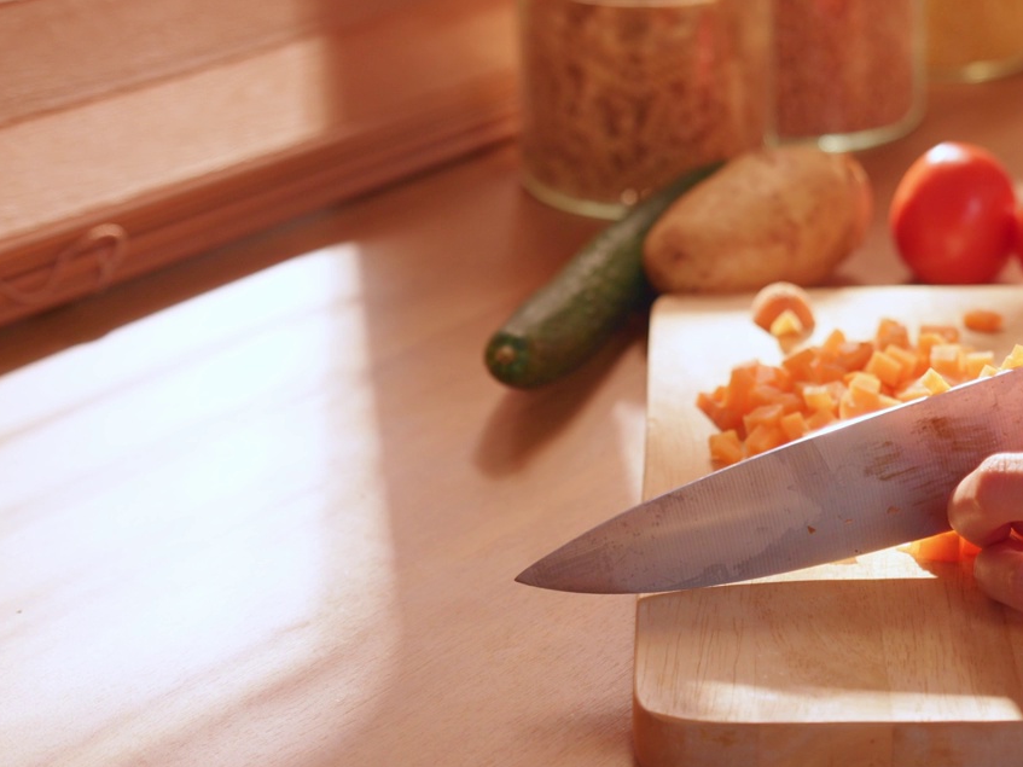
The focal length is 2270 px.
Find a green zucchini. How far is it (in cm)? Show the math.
Pixel: (585, 296)
Endpoints: (504, 381), (714, 163)
Size in pixels = √((714 - 504)² + (381 - 163)²) = 303 px
Actual size ≈ 13.4 cm
Depth = focal length · actual size / size in pixels = 2270 · 13.4 / 303 = 100.4 cm
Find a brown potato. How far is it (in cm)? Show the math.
Pixel: (762, 224)
Endpoints: (644, 262), (870, 186)
Size in pixels = √((870 - 644)² + (262 - 186)²) = 238 px
Actual size ≈ 11.0 cm
Depth = focal length · actual size / size in pixels = 2270 · 11.0 / 238 = 104.9 cm
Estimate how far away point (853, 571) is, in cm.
84.0
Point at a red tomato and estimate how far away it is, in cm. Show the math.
Pixel: (953, 215)
Endpoints: (952, 283), (957, 141)
Size in pixels = √((957 - 952)² + (283 - 141)²) = 142 px
Actual size ≈ 6.6 cm
Depth = focal length · actual size / size in pixels = 2270 · 6.6 / 142 = 105.5 cm
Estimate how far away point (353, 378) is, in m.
1.002
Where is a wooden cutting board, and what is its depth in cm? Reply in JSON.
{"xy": [925, 626], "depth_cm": 81.5}
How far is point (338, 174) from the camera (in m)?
1.145
